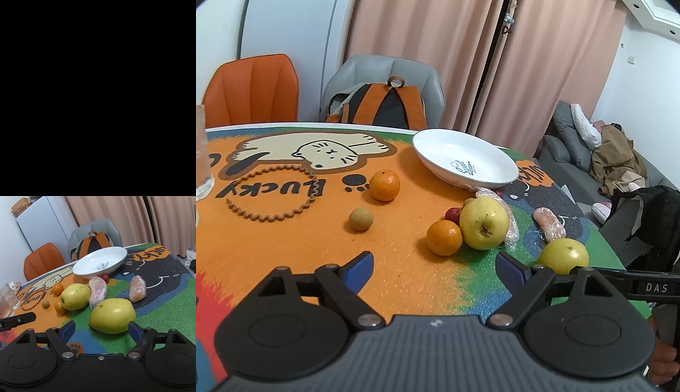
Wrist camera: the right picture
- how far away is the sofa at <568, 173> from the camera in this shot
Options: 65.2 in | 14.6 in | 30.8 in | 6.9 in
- 65.2 in
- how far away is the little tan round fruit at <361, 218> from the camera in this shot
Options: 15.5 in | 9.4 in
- 9.4 in
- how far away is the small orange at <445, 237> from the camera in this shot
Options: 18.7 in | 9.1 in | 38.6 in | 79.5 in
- 9.1 in
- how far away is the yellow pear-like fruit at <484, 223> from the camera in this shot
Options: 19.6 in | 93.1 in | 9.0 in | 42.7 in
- 9.0 in
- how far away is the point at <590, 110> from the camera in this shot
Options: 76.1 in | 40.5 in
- 76.1 in
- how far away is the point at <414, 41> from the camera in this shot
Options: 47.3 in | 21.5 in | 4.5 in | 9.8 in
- 47.3 in
